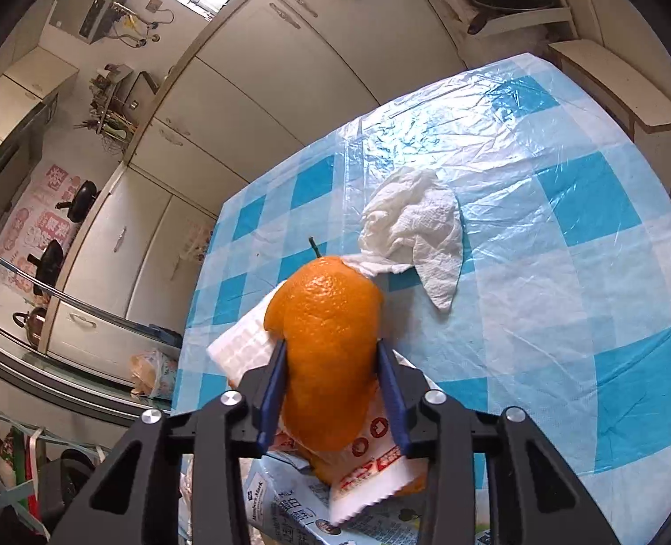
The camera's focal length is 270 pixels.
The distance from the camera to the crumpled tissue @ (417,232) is 161 mm.
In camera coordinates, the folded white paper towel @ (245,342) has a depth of 133 mm.
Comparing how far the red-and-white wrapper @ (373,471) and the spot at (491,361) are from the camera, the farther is the spot at (491,361).
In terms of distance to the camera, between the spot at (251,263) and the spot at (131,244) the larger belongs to the spot at (131,244).
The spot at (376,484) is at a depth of 76 mm.
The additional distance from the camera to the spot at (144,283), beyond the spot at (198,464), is 995 mm.
